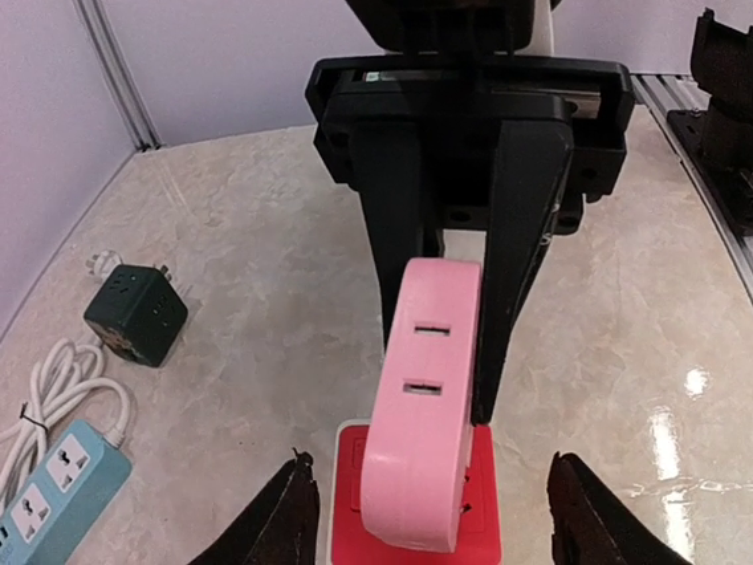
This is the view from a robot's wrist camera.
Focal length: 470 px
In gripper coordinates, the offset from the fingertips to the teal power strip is 222 millimeters left, 141 millimeters down and 71 millimeters forward.
